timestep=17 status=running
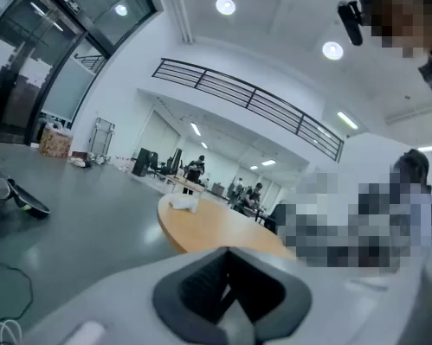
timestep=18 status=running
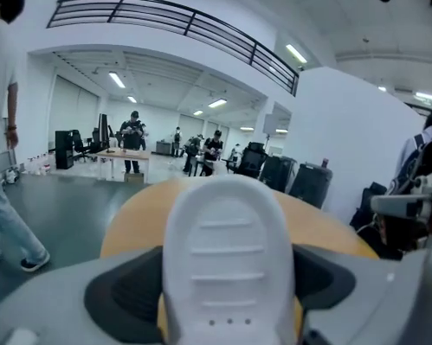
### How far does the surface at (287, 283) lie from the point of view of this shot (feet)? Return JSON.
{"estimate_ft": 0.2}

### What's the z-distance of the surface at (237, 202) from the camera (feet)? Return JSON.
{"estimate_ft": 0.3}

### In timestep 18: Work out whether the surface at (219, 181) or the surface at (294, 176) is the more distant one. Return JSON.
{"estimate": "surface at (294, 176)"}

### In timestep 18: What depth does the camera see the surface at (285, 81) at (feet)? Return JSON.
{"estimate_ft": 8.8}

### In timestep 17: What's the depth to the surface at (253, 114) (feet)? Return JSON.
{"estimate_ft": 9.1}

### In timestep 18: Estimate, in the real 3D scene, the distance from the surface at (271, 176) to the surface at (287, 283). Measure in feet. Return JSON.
{"estimate_ft": 8.4}

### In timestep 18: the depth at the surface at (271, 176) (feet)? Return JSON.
{"estimate_ft": 8.0}

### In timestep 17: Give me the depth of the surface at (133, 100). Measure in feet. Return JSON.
{"estimate_ft": 9.6}

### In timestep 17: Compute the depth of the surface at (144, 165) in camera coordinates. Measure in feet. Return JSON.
{"estimate_ft": 12.8}

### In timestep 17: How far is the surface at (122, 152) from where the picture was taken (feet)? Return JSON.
{"estimate_ft": 11.0}

